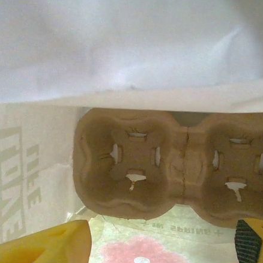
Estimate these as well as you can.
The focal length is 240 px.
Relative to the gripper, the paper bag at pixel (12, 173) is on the left.
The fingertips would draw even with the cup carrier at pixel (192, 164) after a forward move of one hundred fourteen millimetres.
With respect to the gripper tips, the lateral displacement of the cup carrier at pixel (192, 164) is twenty-eight millimetres right.
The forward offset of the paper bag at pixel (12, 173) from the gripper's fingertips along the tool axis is fifty-five millimetres.
